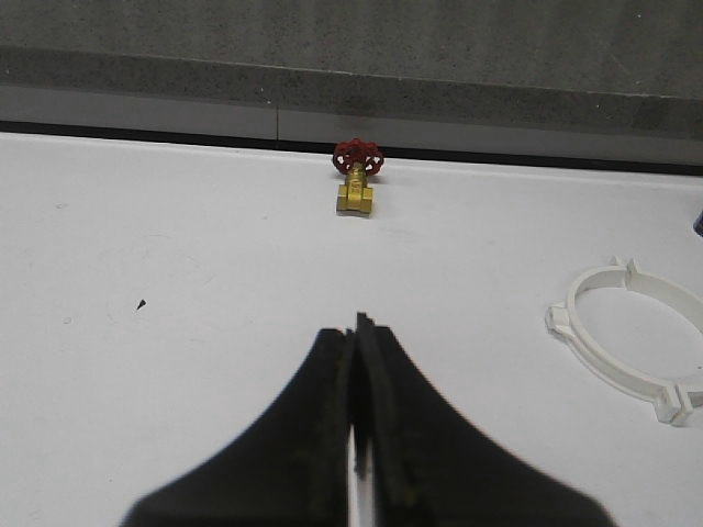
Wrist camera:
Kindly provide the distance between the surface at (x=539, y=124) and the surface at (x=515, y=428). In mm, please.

344 millimetres.

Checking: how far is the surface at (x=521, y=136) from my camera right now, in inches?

23.3 inches.

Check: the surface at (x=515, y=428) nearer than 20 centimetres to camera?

No.

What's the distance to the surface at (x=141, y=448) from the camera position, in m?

0.331 metres.

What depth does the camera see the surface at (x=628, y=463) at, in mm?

347 millimetres.

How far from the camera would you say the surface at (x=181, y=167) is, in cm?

55.4 centimetres.

